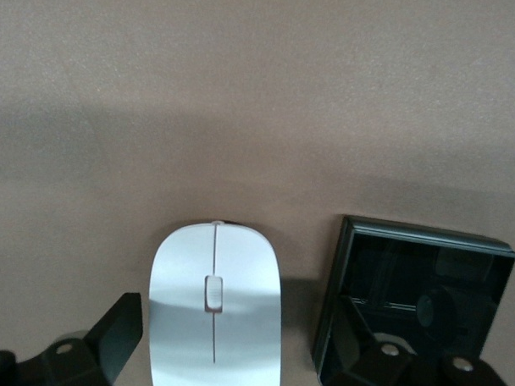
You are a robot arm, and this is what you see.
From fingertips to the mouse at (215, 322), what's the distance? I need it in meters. 0.032
